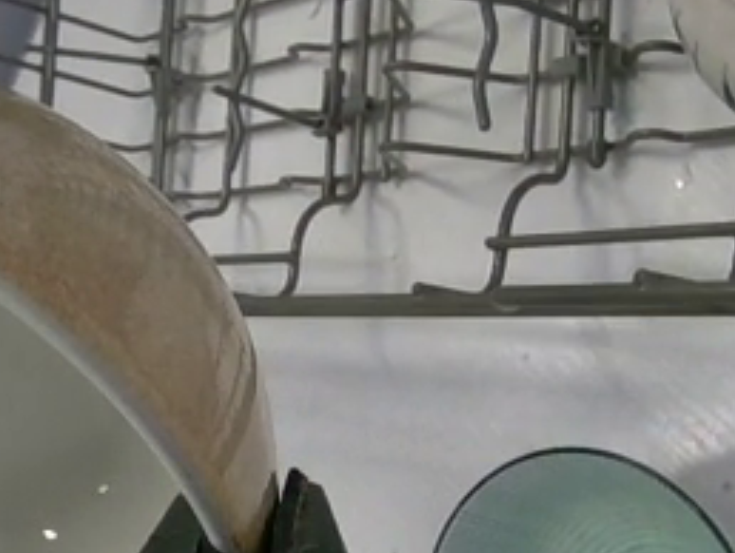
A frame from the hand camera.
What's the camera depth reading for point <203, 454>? 11.2 centimeters
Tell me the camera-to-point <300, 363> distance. 49.6 centimeters
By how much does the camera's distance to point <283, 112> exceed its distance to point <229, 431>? 38.0 centimeters
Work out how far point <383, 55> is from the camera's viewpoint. 47.8 centimeters
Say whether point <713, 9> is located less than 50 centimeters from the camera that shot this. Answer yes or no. yes
